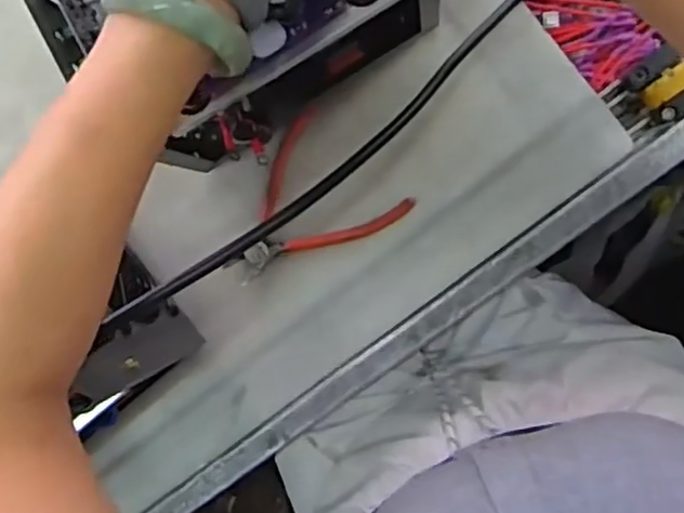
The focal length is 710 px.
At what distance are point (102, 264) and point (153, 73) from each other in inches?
3.40

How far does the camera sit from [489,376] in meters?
0.585

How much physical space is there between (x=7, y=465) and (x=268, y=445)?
0.308 m

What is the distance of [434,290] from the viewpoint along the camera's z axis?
0.541 metres

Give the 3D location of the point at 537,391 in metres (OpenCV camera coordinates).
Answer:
(0.149, 0.103, 0.540)

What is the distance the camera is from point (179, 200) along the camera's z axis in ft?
1.910

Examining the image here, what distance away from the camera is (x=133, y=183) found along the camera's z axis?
313mm

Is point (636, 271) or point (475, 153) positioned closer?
point (475, 153)

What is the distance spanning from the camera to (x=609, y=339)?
1.954 ft

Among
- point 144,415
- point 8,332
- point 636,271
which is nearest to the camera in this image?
point 8,332

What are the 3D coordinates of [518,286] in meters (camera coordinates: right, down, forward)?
(0.166, 0.028, 0.666)

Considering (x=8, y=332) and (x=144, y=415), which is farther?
(x=144, y=415)

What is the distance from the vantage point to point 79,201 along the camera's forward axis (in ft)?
0.950

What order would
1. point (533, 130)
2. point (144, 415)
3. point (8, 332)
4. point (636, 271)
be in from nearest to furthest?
point (8, 332)
point (533, 130)
point (144, 415)
point (636, 271)

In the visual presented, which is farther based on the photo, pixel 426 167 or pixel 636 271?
pixel 636 271

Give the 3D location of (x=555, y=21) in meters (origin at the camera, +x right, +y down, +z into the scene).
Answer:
(0.174, -0.192, 0.576)

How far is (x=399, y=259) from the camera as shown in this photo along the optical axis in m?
0.548

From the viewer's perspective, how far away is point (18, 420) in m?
0.280

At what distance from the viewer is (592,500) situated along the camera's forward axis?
0.977 feet

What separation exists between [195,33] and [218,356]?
0.324m

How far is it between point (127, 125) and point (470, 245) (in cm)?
30.8

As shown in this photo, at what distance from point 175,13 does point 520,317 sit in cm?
44.4

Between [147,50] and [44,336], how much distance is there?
0.126 meters
